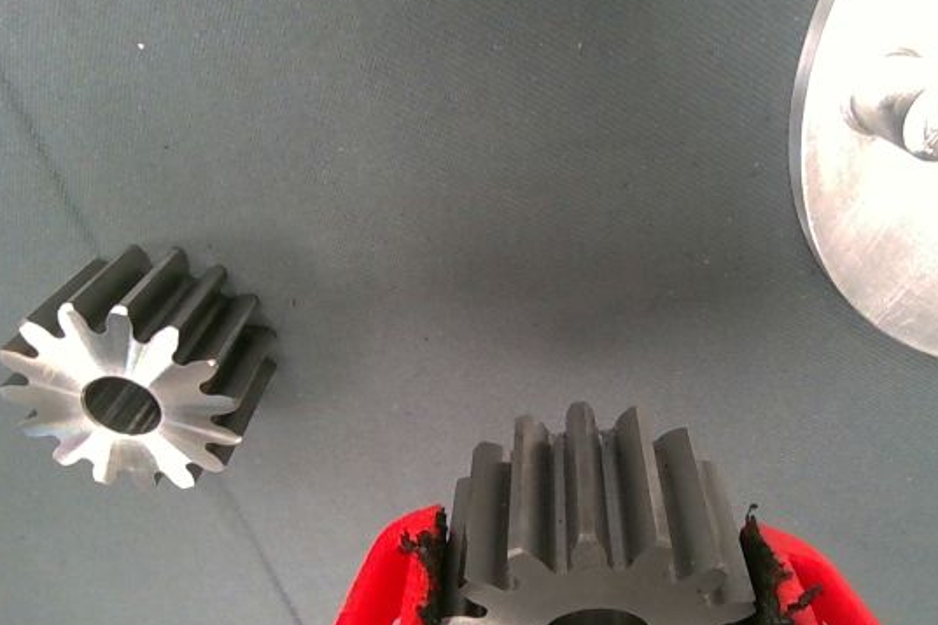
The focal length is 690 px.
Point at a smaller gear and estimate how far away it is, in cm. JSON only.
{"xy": [142, 370], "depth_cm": 14.3}
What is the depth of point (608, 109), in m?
0.148
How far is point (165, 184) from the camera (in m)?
0.151
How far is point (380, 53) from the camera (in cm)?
13.9
